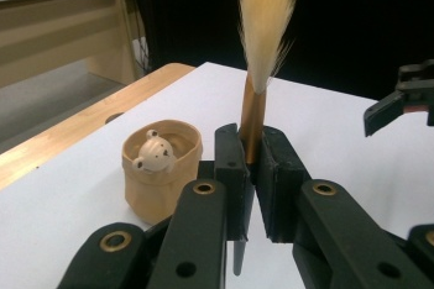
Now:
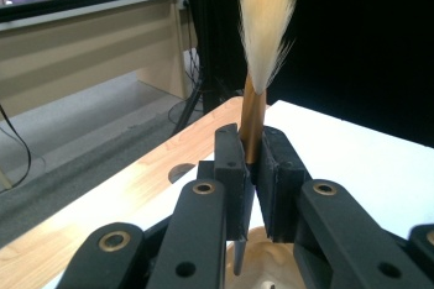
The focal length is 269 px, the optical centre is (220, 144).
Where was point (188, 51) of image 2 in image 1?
[137, 39]
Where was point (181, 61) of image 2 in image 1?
[130, 50]
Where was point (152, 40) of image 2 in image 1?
[99, 28]
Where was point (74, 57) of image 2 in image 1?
[14, 44]
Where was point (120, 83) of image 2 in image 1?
[69, 75]
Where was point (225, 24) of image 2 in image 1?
[169, 9]
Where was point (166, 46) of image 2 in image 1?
[114, 34]
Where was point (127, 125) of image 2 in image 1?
hidden
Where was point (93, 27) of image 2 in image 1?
[32, 13]
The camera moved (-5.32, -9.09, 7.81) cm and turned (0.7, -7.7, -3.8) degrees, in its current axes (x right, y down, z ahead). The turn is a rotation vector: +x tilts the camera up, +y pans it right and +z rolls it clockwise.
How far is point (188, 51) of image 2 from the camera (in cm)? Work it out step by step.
In image 1: (137, 39)
Lens distortion: small
Without the rotation = (137, 39) rotated by (-0.7, 7.7, 3.8) degrees = (182, 42)
Parallax in y = 42 − 51 = -9 px, too small to triangulate
Depth ≈ 189.3 cm
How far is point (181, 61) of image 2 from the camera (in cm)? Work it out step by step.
In image 1: (130, 50)
Lens distortion: small
Without the rotation = (130, 50) rotated by (-0.7, 7.7, 3.8) degrees = (175, 52)
Parallax in y = 52 − 61 = -9 px, too small to triangulate
Depth ≈ 183.4 cm
